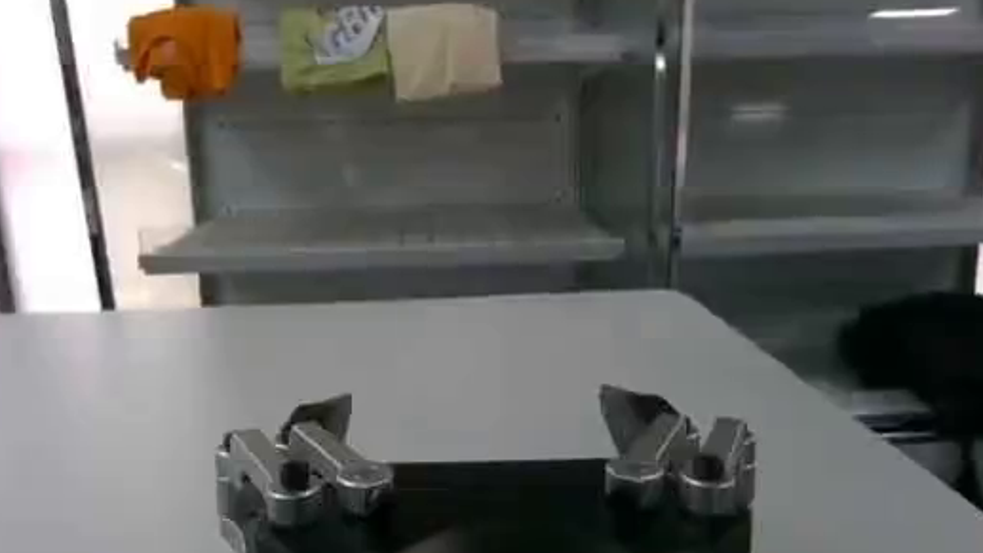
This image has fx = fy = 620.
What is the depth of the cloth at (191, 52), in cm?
105.3
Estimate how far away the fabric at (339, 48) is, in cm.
105.3
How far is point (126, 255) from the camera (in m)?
1.730
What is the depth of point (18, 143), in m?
1.666
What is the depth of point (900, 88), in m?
1.527
